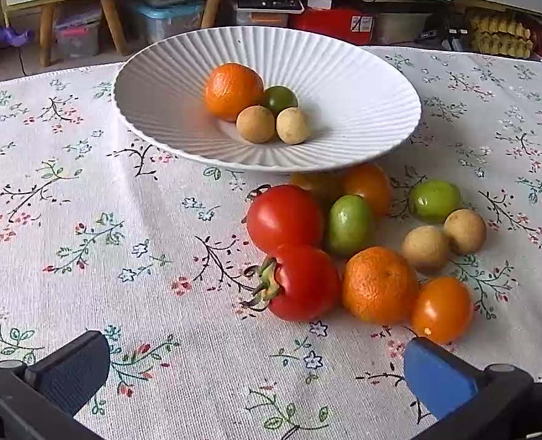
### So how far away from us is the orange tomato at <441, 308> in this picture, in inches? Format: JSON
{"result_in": 7.6}

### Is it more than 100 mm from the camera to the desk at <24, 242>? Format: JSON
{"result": true}

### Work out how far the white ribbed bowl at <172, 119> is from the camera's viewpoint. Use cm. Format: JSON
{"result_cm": 28.3}

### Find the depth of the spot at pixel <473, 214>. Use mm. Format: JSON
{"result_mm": 241}

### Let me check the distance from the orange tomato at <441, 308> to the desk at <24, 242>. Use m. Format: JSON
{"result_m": 0.217}

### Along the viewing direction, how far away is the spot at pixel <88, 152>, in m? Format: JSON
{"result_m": 0.292}

